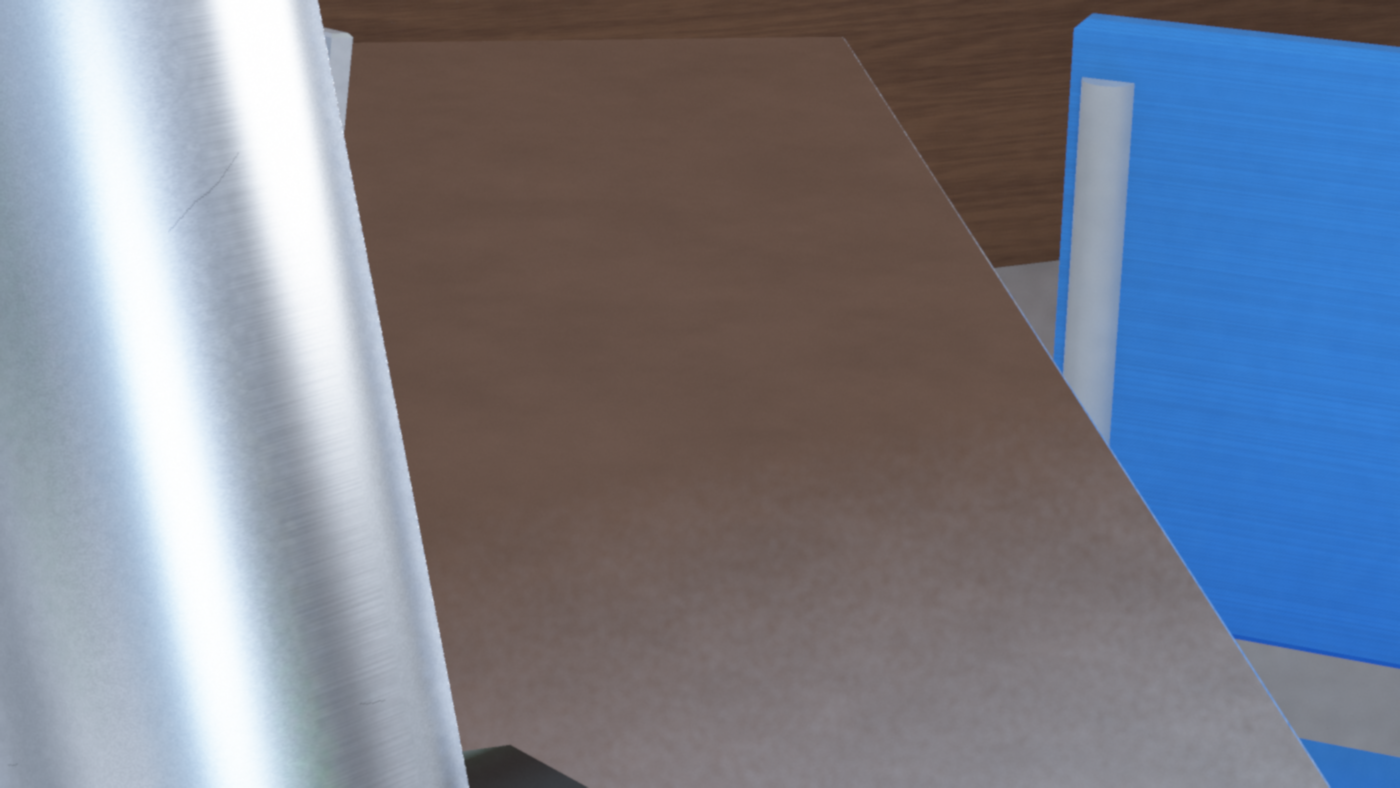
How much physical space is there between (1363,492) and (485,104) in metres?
0.501

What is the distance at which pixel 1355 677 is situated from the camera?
109.26 inches

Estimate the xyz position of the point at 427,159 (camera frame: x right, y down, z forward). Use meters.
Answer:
(-0.133, -0.114, 1.474)

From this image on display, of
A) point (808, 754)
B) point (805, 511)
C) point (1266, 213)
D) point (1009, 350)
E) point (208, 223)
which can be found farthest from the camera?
point (1266, 213)

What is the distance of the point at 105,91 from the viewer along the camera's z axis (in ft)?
1.427

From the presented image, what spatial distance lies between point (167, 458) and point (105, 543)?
0.62 inches

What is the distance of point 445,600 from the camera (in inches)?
39.27

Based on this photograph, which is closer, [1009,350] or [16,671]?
[16,671]

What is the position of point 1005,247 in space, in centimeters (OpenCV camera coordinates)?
(39.1, -18.7, 386.6)

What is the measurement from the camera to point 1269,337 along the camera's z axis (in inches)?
61.97

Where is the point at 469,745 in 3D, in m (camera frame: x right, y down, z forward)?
(-0.069, 0.105, 0.902)

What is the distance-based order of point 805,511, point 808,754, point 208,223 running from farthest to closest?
point 805,511 → point 808,754 → point 208,223

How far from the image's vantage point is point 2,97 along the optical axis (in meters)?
0.434

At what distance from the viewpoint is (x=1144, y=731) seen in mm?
918

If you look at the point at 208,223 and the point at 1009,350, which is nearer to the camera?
the point at 208,223

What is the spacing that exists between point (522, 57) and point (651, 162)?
212 mm

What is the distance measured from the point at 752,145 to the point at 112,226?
1080mm

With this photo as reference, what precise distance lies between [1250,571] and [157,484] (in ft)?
4.067

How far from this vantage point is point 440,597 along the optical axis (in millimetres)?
999

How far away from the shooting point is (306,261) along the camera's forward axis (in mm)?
453

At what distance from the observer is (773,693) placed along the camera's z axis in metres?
0.937

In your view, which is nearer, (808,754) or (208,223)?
(208,223)

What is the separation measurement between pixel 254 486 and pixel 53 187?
5.3 centimetres
